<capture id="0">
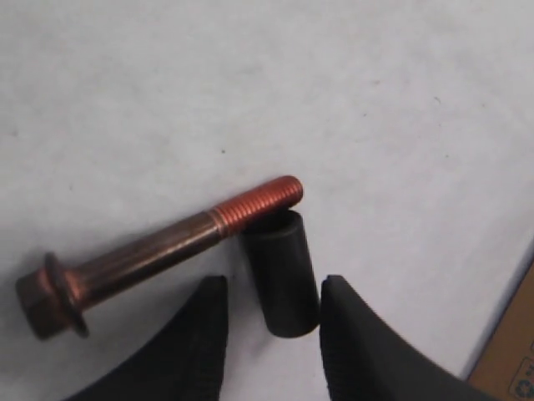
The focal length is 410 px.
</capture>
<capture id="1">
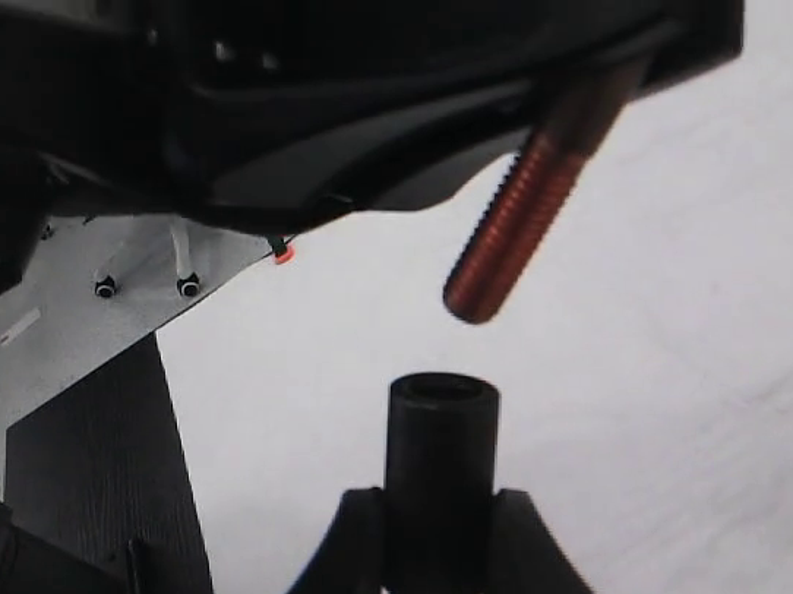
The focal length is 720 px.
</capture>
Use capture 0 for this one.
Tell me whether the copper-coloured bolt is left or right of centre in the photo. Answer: left
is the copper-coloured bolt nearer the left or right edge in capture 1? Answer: right
